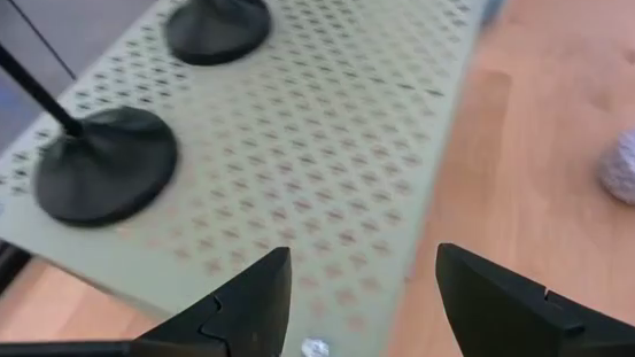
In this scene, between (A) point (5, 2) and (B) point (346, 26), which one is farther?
(A) point (5, 2)

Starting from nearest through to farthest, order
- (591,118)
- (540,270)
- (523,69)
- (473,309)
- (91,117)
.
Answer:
(473,309), (91,117), (540,270), (591,118), (523,69)

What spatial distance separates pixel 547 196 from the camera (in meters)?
0.311

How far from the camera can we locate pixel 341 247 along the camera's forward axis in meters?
0.155

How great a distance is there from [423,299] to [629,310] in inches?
5.81

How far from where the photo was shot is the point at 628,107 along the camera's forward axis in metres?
0.358

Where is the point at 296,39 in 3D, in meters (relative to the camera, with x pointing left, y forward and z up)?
(0.013, 0.234, 0.086)

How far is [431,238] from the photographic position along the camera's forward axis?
0.299 metres

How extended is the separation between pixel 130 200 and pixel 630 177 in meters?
0.344

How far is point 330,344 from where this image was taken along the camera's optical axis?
0.135 metres

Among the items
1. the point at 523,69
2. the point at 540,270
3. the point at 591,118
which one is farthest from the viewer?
the point at 523,69

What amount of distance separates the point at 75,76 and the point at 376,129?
6.516 ft

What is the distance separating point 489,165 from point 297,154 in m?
0.222

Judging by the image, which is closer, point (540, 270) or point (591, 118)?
point (540, 270)

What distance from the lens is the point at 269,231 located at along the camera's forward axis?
0.162m

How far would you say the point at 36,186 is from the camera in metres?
0.174

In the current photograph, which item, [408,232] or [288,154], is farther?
[288,154]

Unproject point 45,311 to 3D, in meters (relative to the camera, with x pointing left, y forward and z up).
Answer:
(0.214, 0.291, -0.105)

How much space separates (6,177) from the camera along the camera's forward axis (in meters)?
0.189

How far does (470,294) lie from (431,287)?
0.685 ft

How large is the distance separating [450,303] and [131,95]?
0.667ft

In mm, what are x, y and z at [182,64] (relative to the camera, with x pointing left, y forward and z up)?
(82, 228, 68)

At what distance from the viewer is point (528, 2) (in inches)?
18.06
